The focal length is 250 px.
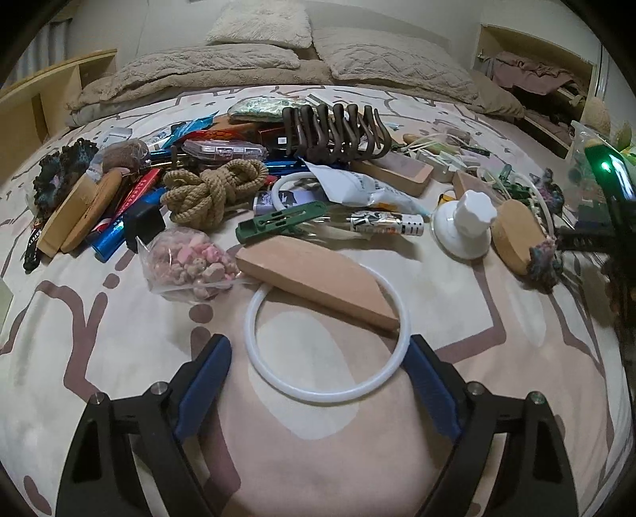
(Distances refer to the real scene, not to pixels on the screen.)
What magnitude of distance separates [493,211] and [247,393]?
0.183 metres

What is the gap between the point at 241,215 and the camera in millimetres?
167

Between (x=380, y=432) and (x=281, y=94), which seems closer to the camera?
(x=380, y=432)

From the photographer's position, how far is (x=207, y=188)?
0.139 meters

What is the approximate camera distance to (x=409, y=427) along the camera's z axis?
84mm

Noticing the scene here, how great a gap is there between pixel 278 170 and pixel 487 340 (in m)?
0.208

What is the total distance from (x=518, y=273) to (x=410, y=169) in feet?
0.448

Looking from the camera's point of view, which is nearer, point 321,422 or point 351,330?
point 321,422

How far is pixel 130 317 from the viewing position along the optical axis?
10.8cm

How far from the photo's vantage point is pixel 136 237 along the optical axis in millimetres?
137

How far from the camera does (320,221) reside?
0.143m

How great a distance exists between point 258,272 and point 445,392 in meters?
0.101

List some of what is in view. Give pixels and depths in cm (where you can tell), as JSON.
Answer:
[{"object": "tan wooden wedge", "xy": [318, 280], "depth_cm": 11.8}, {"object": "white ring", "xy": [326, 334]}]

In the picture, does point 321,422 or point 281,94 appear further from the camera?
point 281,94

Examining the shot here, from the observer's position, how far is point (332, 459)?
75mm

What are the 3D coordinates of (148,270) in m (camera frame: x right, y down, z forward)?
(-0.101, -0.002, 0.124)

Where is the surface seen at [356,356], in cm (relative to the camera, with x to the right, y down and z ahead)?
(1.9, 3.9, 10.7)

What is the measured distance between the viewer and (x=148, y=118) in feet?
1.229
